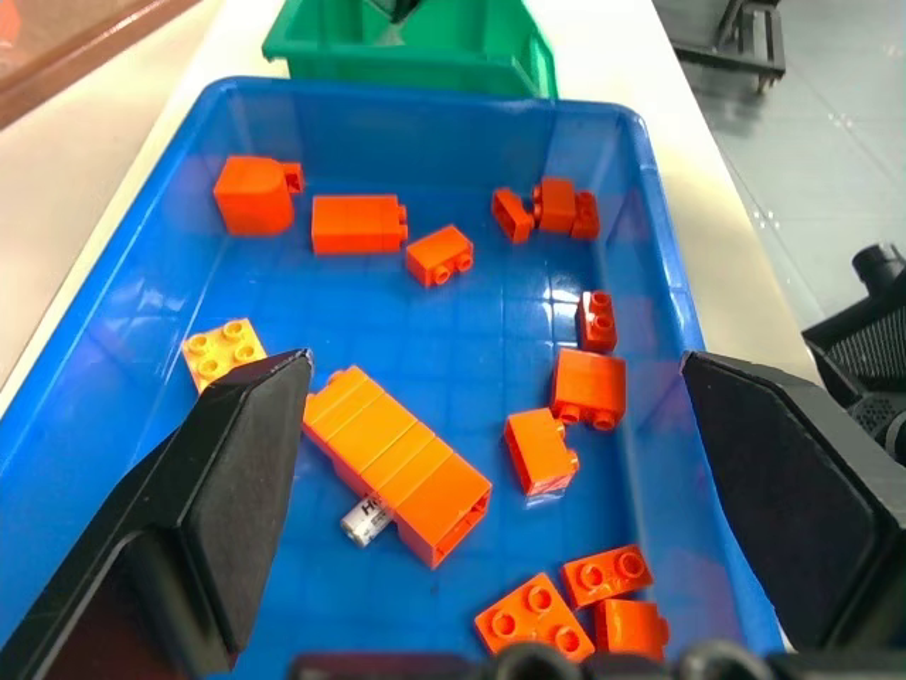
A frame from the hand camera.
- the block located at (545, 466) measured width: 2.2 centimetres
- the block located at (545, 466) overall length: 3.2 centimetres
- the block located at (545, 466) or the shallow bright-blue plastic bin farther away: The shallow bright-blue plastic bin
